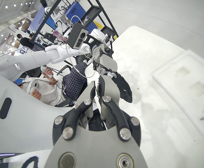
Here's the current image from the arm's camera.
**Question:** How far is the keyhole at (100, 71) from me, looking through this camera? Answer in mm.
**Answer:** 229 mm

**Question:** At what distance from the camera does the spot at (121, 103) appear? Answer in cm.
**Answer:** 46.0 cm

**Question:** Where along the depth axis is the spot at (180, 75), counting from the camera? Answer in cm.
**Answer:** 31.3 cm

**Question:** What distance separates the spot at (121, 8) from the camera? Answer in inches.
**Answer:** 69.9 in

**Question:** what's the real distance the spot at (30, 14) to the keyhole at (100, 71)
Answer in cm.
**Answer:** 634.1 cm

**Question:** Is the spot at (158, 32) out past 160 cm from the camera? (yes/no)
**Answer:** no

